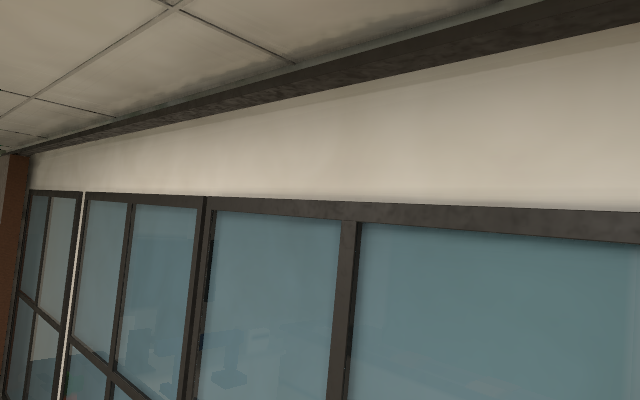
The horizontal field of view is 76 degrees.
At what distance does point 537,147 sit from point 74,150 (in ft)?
9.653

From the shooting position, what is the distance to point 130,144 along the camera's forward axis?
215.3cm

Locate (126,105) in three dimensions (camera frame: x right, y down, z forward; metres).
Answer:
(-0.959, -0.468, 2.046)

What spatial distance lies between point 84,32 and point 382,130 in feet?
3.025

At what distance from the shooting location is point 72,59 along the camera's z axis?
4.766 ft

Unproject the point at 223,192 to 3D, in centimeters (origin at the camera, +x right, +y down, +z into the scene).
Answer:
(-35.0, -2.7, 149.9)

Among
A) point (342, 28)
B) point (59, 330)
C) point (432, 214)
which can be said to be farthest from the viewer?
point (59, 330)

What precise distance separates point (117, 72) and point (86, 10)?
0.503m

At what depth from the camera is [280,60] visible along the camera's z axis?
4.218 ft

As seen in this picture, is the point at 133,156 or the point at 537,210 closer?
the point at 537,210

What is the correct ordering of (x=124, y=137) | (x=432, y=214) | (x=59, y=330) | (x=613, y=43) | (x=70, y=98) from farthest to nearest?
(x=59, y=330) > (x=124, y=137) > (x=70, y=98) > (x=432, y=214) > (x=613, y=43)

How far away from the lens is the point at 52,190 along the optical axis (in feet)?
9.899

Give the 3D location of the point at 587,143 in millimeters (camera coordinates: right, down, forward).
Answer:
(467, -99, 721)

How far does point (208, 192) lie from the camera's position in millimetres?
1570

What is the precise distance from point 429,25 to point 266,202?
0.670m

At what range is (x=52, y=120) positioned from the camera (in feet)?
8.588

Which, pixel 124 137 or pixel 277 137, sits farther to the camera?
pixel 124 137

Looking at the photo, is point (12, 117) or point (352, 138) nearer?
point (352, 138)

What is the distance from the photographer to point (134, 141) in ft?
6.956

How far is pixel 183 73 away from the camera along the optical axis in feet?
4.893

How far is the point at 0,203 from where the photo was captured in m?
3.558

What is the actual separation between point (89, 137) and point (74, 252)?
2.584 ft

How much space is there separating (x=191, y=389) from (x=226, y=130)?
936mm
